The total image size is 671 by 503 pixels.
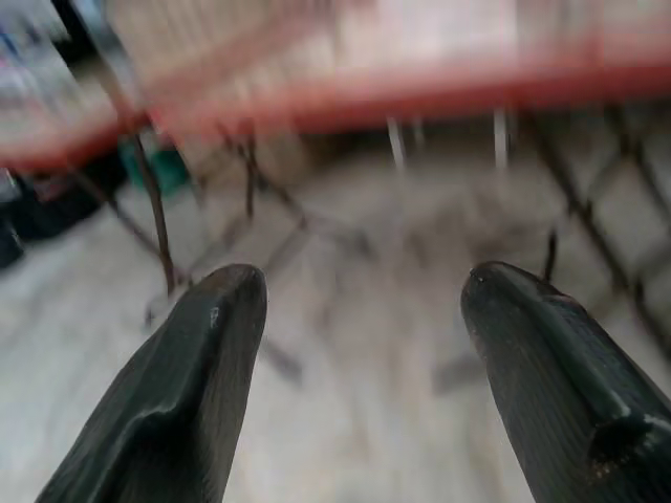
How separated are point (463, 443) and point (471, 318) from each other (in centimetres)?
85.5

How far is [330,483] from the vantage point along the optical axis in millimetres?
842

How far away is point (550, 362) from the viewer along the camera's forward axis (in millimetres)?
66

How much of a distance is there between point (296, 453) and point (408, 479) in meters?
0.240

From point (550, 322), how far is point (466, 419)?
90.0cm

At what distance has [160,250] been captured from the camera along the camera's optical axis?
3.501ft

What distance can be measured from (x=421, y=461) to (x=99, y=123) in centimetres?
93.7

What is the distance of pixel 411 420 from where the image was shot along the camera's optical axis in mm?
897

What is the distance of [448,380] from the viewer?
94.4 cm

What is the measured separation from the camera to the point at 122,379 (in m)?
0.087

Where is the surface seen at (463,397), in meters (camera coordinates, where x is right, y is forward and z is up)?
(0.266, 0.908, -0.310)

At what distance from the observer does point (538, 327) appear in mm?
70

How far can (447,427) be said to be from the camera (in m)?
0.872

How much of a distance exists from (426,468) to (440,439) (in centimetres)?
6.5

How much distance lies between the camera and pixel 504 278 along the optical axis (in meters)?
0.088

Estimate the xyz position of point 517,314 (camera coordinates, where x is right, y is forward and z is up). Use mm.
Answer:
(32, 77, -11)

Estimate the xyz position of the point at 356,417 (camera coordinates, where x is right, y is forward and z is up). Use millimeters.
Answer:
(39, 931, -361)
